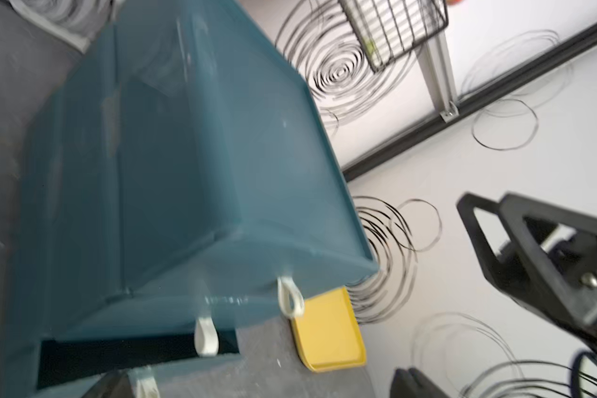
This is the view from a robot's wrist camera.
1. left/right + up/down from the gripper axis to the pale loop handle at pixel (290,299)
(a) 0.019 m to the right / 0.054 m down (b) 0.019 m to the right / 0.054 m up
(a)
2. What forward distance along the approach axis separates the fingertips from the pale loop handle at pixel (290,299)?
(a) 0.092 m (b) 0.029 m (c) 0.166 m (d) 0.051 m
(a)
